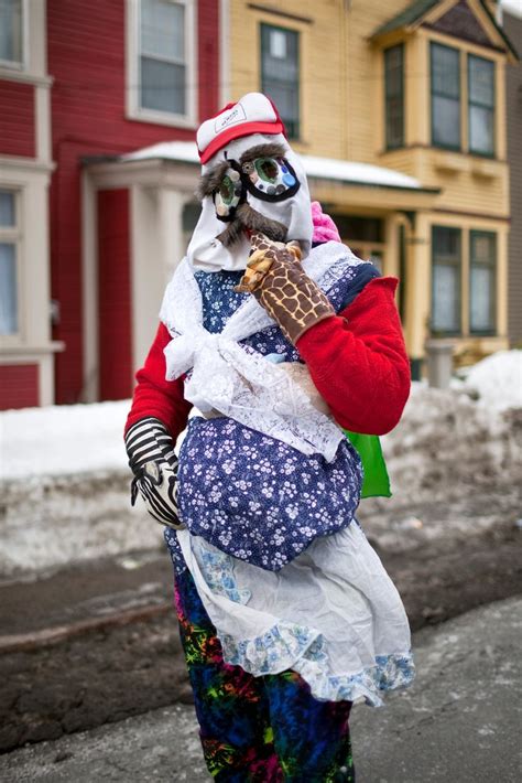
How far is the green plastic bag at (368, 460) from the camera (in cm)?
237.9
